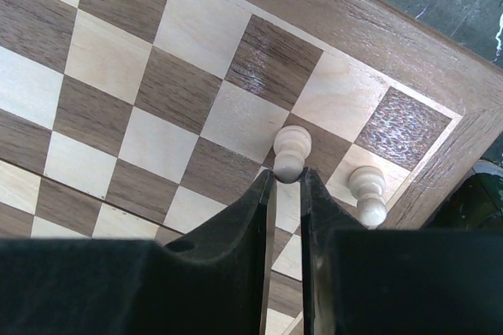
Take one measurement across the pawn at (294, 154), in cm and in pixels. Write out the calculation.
True size ~ 1.4 cm
Edge pixels: (275, 154), (308, 154)
Size in the image = 308 - 275 = 33 px
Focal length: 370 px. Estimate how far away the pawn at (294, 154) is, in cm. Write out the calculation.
Depth = focal length * true size / size in the image = 370 * 1.4 / 33 = 15.7 cm
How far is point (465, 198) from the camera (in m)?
0.169
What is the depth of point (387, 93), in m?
0.151
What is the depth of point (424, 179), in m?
0.169
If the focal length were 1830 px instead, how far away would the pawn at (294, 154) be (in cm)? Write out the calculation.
Depth = focal length * true size / size in the image = 1830 * 1.4 / 33 = 77.6 cm
